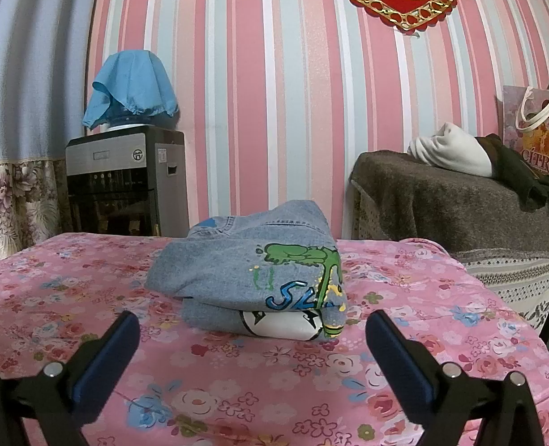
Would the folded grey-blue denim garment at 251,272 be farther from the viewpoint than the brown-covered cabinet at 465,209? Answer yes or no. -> No
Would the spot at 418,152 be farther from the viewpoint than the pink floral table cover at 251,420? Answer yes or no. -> Yes
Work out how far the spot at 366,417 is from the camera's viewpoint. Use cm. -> It's roughly 16.4 cm from the lens.
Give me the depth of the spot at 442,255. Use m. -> I'd estimate 0.491 m.
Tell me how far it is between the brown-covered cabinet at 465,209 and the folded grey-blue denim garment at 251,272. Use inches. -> Approximately 21.1 in.
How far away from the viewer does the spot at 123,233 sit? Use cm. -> Estimated at 85.9 cm.
